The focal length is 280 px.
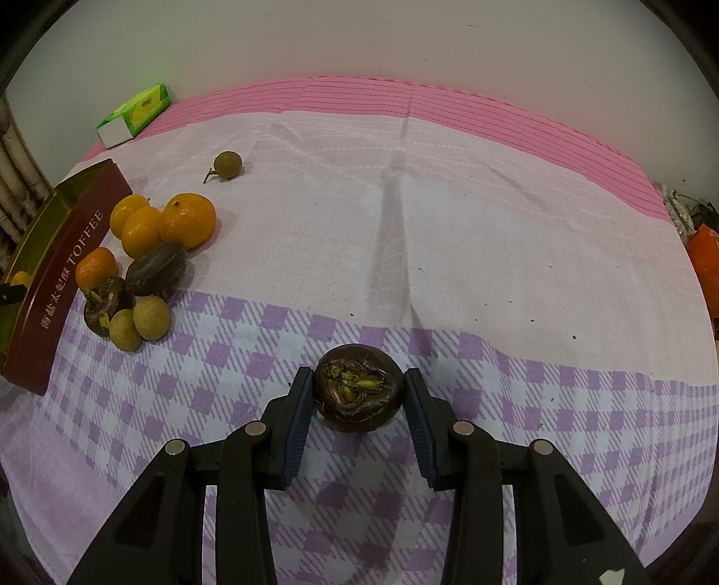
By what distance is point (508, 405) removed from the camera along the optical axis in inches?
4.35

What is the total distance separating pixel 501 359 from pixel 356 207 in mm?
132

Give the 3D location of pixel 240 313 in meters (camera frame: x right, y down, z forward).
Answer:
(-0.065, 0.005, 0.143)

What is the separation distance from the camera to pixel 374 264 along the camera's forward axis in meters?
0.157

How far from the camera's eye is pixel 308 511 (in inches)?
3.84

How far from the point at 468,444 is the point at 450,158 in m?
0.229

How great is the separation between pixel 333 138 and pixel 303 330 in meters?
0.189

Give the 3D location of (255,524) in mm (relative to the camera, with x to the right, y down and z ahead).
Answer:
(-23, 50, 44)

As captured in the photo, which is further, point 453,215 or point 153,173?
point 153,173

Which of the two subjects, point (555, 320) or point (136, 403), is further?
point (555, 320)

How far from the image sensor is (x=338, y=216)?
0.578 ft

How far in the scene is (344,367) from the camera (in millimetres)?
110

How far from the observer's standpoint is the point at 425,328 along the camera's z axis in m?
0.127

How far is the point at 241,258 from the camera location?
0.161 m

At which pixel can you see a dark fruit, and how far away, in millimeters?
(358, 388), 104 millimeters

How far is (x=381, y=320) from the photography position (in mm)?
140

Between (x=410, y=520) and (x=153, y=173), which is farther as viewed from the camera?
(x=153, y=173)

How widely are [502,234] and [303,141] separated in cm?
19.0
